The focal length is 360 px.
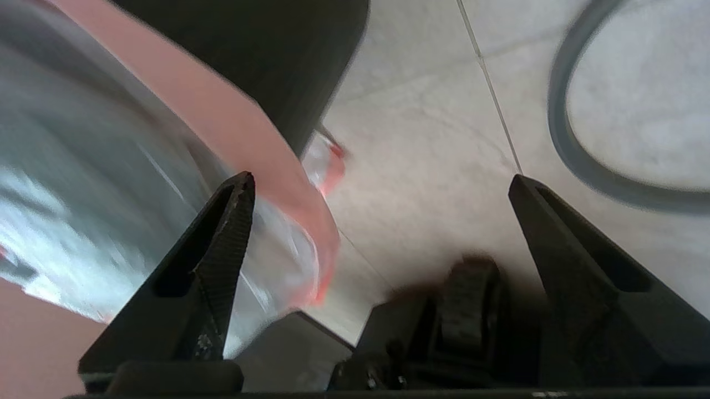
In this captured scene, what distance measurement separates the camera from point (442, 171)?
410mm

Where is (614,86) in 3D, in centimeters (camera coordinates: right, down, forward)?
(20.3, -9.0, 27.6)

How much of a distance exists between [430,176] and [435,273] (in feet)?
0.77

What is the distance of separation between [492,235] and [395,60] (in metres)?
0.26

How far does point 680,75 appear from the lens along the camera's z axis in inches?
10.02

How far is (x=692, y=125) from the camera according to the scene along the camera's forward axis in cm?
27.8

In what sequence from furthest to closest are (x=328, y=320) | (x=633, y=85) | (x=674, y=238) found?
(x=328, y=320)
(x=674, y=238)
(x=633, y=85)

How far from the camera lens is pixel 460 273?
490mm

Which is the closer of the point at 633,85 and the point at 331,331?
the point at 633,85

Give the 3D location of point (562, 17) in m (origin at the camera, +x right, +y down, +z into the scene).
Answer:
(0.149, -0.132, 0.254)

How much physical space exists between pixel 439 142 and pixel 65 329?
0.61 metres

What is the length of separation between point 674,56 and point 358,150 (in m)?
0.29

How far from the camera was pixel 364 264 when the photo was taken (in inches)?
26.37

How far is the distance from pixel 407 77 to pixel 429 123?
0.05 meters

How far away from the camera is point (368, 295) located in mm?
785

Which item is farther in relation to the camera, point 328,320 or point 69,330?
point 328,320

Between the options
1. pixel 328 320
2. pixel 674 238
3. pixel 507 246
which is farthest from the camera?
pixel 328 320

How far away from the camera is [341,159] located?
45.2 cm

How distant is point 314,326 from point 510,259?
0.80 m

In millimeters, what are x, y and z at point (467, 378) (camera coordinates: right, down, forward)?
(130, 205, 409)

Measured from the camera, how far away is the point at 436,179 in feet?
1.39

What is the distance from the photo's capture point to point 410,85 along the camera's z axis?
339 millimetres
